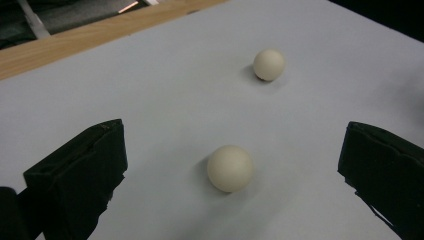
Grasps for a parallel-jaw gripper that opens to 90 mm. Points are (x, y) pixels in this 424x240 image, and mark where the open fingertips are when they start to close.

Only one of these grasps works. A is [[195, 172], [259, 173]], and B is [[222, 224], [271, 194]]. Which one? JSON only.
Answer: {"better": "A", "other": "misses"}

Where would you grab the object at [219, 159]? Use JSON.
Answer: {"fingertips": [[196, 163], [260, 188]]}

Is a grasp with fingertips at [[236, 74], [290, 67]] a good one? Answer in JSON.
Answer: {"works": true}

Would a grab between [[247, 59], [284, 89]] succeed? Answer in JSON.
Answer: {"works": true}

